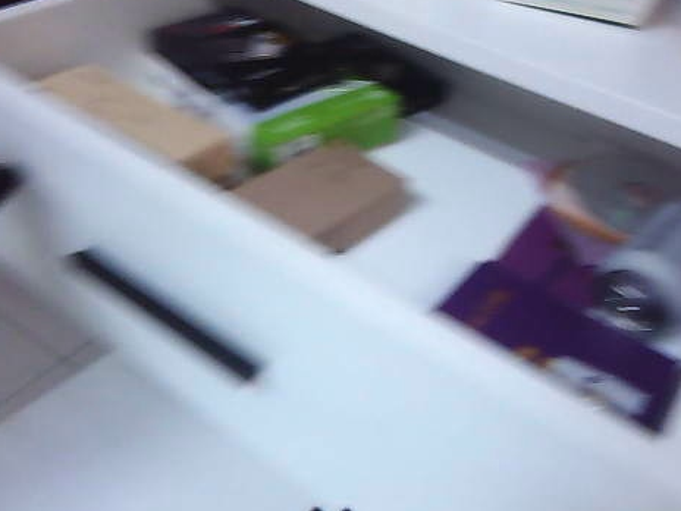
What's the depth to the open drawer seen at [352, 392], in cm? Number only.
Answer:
36.8
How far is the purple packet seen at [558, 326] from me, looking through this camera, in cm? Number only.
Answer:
45.7
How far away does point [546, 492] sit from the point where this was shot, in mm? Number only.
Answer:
307
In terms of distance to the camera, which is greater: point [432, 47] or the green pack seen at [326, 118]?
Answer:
green pack seen at [326, 118]
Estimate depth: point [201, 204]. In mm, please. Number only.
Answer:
361
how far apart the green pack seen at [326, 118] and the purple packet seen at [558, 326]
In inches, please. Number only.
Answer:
9.9
